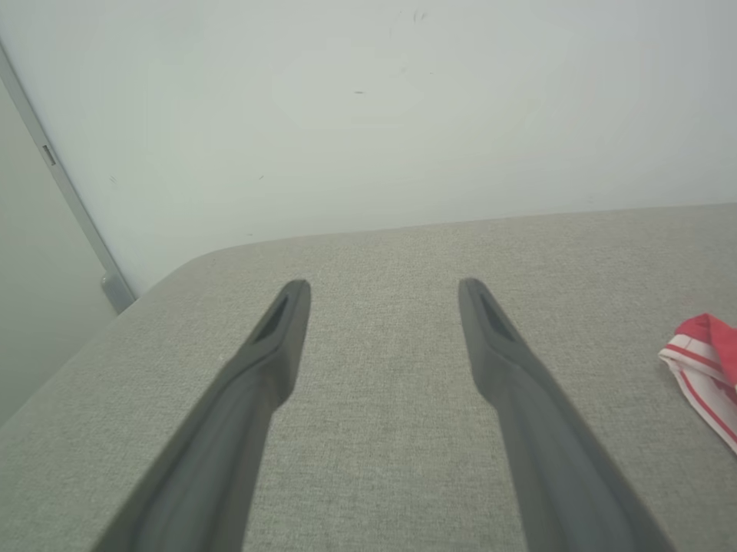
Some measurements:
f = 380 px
Along the camera's viewing axis, point column 260, row 412 is 8.2cm out.
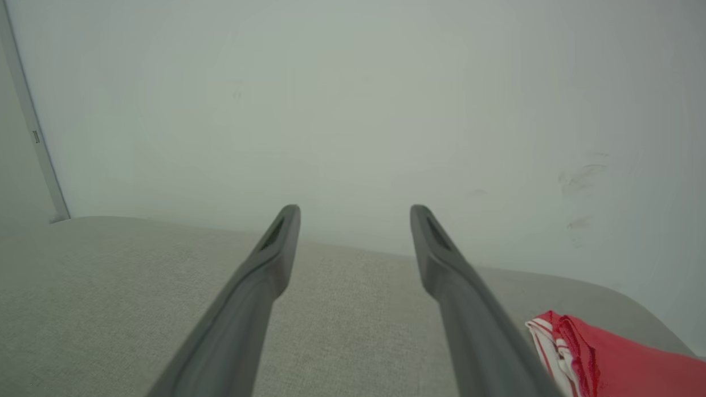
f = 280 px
Along the camera's viewing axis, the garment at column 616, row 365 is 22.9cm out.
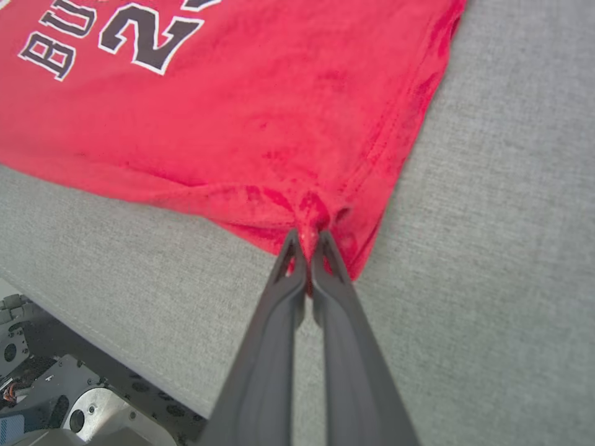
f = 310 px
Along the camera's viewing axis, the garment at column 258, row 111 is 15.9cm out.
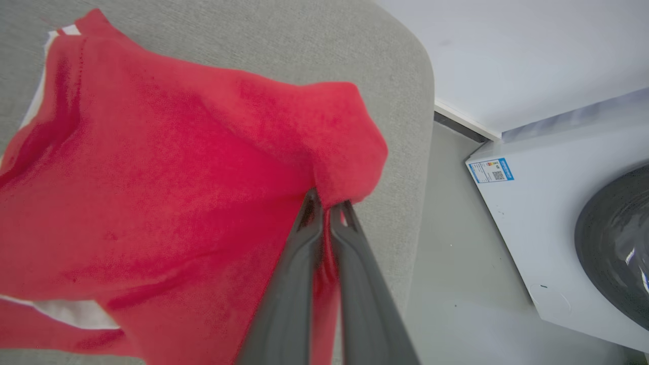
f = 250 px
Along the camera's viewing axis, the white washing machine at column 532, row 213 is 82.3cm out.
